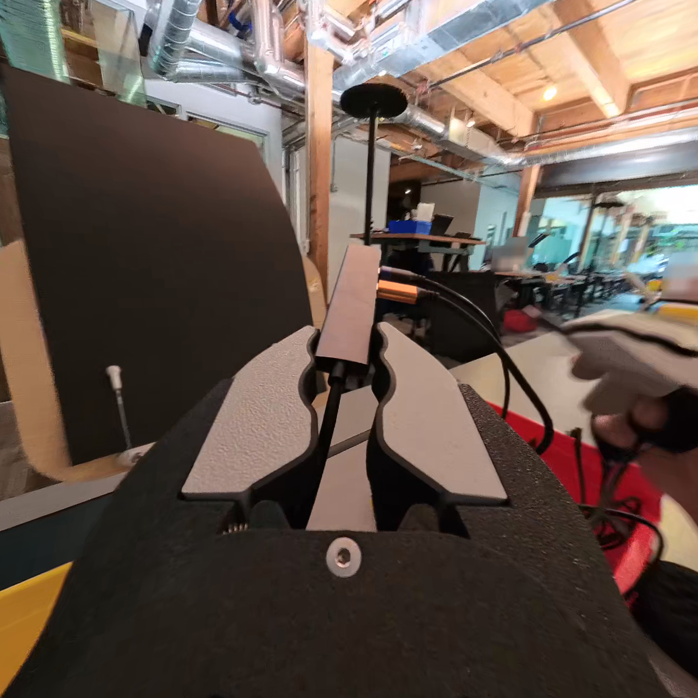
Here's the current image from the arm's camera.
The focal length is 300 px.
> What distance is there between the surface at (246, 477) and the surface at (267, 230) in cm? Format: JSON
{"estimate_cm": 43}
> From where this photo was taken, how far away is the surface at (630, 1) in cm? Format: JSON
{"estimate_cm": 222}
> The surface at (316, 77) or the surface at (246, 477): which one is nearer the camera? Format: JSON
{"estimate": "surface at (246, 477)"}
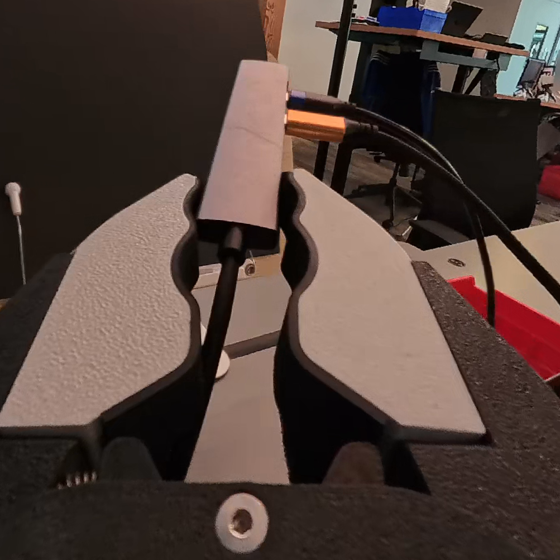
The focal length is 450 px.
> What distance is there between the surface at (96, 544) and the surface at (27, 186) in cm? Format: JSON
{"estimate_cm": 33}
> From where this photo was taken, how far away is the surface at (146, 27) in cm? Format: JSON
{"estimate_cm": 36}
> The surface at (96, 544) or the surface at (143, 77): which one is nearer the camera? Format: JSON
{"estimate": "surface at (96, 544)"}
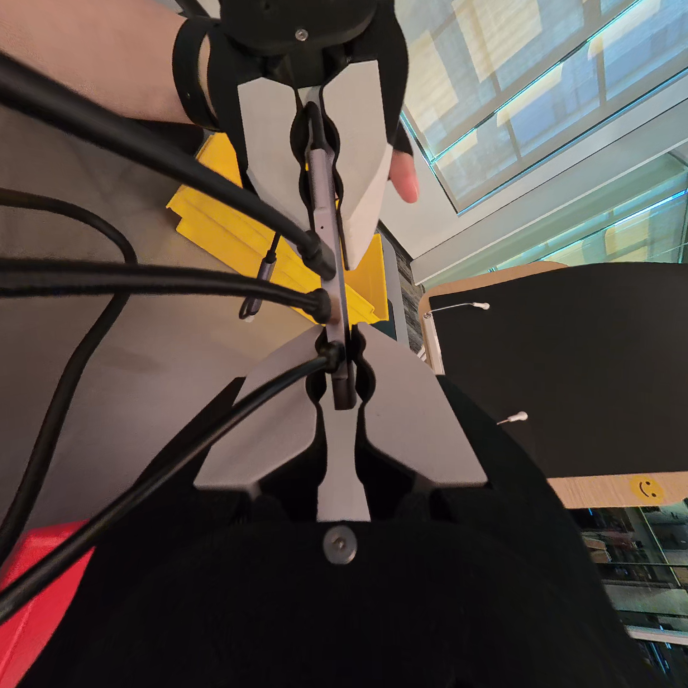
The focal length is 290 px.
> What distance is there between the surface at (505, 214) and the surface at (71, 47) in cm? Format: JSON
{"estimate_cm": 372}
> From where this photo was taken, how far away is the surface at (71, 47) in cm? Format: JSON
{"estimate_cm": 21}
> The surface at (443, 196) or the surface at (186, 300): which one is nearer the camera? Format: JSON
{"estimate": "surface at (186, 300)"}
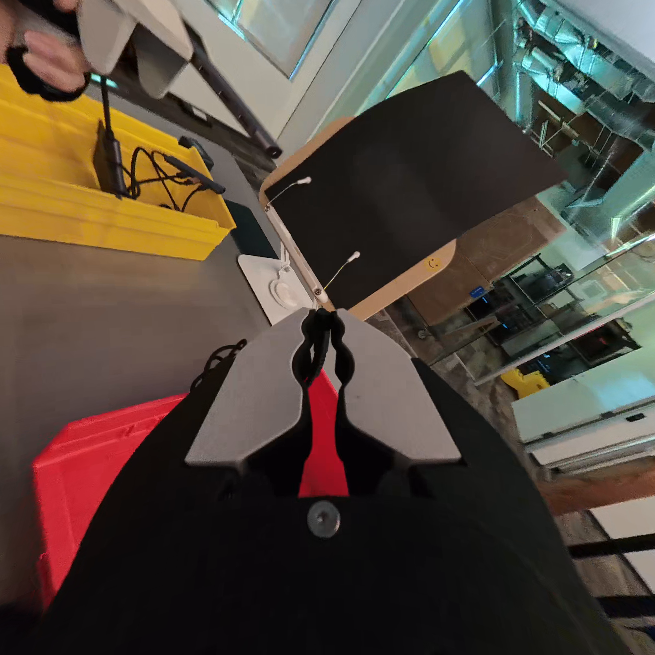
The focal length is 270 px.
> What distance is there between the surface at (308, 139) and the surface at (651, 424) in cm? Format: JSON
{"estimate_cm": 469}
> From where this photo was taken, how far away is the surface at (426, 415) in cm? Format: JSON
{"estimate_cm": 7}
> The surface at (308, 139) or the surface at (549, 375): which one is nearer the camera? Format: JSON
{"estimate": "surface at (308, 139)"}
